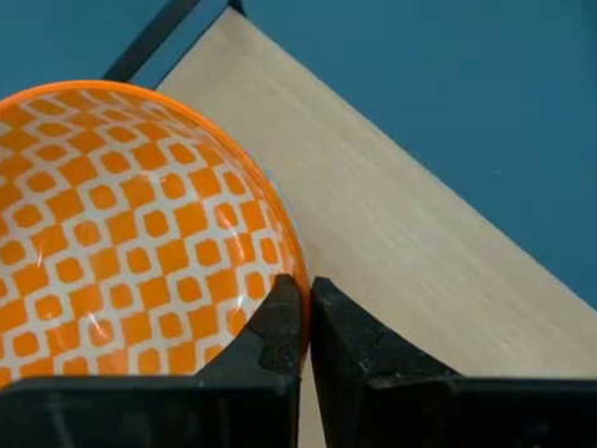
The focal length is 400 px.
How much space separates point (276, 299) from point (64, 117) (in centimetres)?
8.3

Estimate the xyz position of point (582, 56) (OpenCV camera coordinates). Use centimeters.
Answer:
(21.2, -12.5, 31.8)

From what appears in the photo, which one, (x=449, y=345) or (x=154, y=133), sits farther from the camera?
(x=449, y=345)

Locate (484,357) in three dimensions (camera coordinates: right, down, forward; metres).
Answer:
(0.084, 0.061, 0.190)

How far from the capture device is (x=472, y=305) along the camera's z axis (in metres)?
0.19

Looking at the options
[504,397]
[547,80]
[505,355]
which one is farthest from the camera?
[547,80]

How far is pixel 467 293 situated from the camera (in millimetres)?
193

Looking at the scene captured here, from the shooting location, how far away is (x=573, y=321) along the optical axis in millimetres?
188

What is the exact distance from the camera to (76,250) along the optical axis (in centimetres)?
13.5

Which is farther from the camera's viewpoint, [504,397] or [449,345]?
[449,345]

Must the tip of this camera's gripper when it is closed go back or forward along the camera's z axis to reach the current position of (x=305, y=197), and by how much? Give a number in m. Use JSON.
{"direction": "forward", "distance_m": 0.094}

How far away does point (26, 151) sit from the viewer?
0.380 ft

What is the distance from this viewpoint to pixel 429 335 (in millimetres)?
193

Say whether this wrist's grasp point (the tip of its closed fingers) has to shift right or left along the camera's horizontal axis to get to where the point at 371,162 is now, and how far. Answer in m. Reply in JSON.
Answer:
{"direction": "right", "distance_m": 0.034}

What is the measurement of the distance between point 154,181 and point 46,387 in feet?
0.36

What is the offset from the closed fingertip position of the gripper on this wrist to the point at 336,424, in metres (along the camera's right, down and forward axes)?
(0.006, 0.018, -0.035)

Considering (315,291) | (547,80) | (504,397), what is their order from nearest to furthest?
(504,397) → (315,291) → (547,80)

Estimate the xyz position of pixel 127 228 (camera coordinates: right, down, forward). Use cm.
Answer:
(-6.1, 0.2, 13.7)

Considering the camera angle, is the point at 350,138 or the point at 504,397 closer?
the point at 504,397

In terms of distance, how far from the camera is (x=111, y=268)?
0.451ft

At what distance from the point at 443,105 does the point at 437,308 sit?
191 millimetres

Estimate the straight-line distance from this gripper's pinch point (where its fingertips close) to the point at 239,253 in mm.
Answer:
36

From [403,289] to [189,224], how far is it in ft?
0.36

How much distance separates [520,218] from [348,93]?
6.29 inches

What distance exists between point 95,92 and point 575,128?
331 mm

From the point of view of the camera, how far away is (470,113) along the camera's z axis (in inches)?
12.59

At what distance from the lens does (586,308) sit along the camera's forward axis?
18.8 cm
